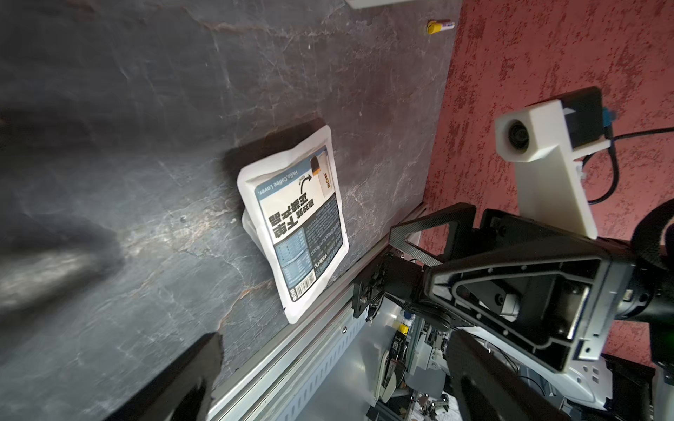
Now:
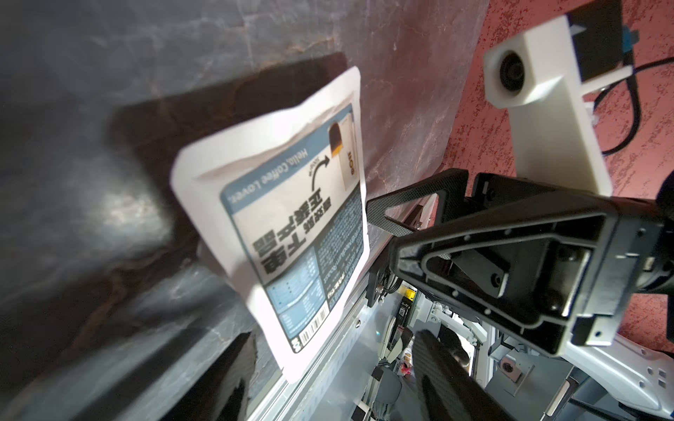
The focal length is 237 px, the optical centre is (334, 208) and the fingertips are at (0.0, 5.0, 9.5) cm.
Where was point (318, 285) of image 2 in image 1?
[307, 255]
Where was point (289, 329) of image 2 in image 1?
[288, 280]
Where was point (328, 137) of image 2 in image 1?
[310, 164]
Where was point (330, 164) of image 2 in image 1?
[312, 179]
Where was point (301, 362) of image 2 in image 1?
[298, 310]
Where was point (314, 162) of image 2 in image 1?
[301, 178]
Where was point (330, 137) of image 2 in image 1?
[311, 164]
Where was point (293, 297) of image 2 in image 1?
[290, 257]
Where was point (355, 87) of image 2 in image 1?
[327, 136]
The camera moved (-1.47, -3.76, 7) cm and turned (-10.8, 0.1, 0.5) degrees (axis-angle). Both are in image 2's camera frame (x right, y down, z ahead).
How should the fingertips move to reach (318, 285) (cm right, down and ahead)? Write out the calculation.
In image 1: (307, 255)
Lens distortion: small
With the camera's turn undone = (307, 255) rotated by (10.8, -0.1, -0.5) degrees = (307, 210)
Parallax in y = 210 - 285 = -75 px
Pixels from centre = 210 - 208 = 2 px
Depth = (focal length * move down - pixels from centre * move ahead) / parallax = (237 * (-3.76) - 2 * 7) / (-75) = (-891.12 - 14) / (-75) = -905.12 / (-75) = 12.1 cm
Right of the camera ~ -0.8 cm
Down from the camera ~ 3.7 cm
Offset = (right, down, depth) - fingertips = (-0.8, 3.7, 12.1) - (0.0, 5.0, 9.5) = (-0.8, -1.3, 2.6) cm
Would the fingertips close on that exact spot? no
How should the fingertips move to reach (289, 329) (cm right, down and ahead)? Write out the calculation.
In image 1: (288, 280)
Lens distortion: small
With the camera's turn undone = (288, 280) rotated by (10.8, -0.1, -0.5) degrees = (290, 234)
Parallax in y = 234 - 329 = -95 px
Pixels from centre = 234 - 208 = 26 px
Depth = (focal length * move down - pixels from centre * move ahead) / parallax = (237 * (-3.76) - 26 * 7) / (-95) = (-891.12 - 182) / (-95) = -1073.12 / (-95) = 11.3 cm
Right of the camera ~ -2.2 cm
Down from the camera ~ 5.4 cm
Offset = (right, down, depth) - fingertips = (-2.2, 5.4, 11.3) - (0.0, 5.0, 9.5) = (-2.2, 0.4, 1.8) cm
Would the fingertips close on that exact spot? maybe
